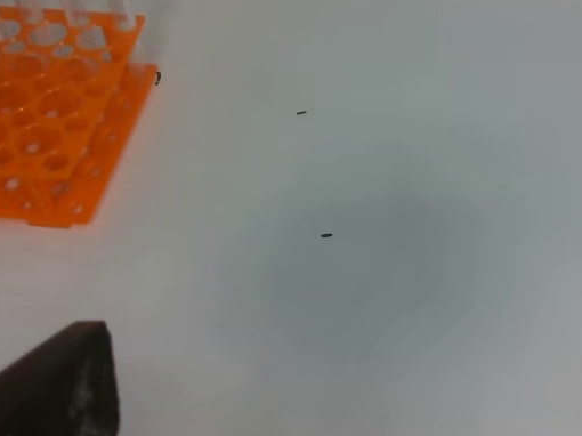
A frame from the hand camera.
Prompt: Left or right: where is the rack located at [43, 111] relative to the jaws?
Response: From what I can see, left.

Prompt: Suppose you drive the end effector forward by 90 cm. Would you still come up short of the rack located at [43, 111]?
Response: No

